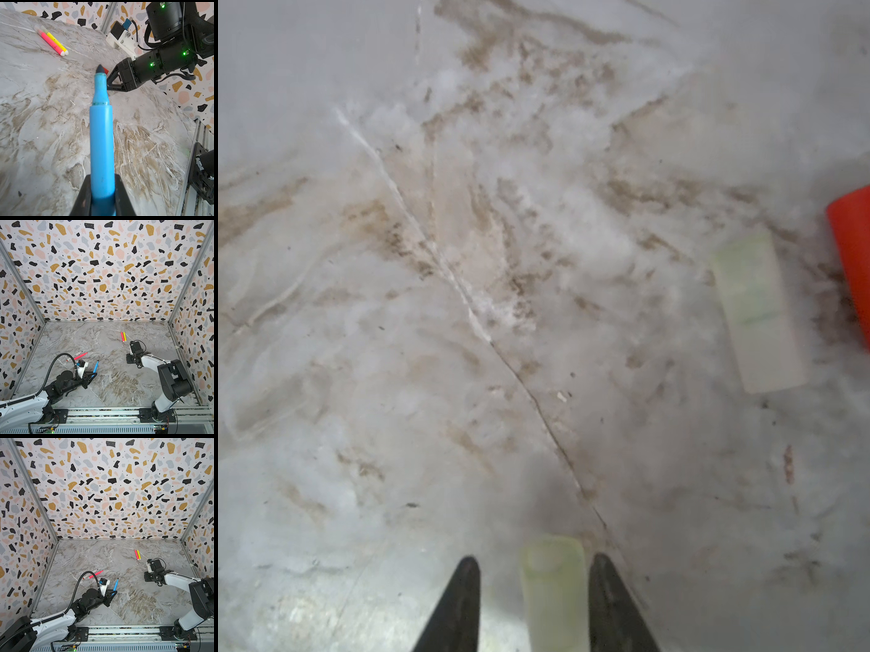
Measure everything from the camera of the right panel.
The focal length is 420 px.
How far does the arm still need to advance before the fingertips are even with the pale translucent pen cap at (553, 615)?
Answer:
0.8 cm
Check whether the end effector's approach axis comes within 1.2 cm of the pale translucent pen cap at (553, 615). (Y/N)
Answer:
N
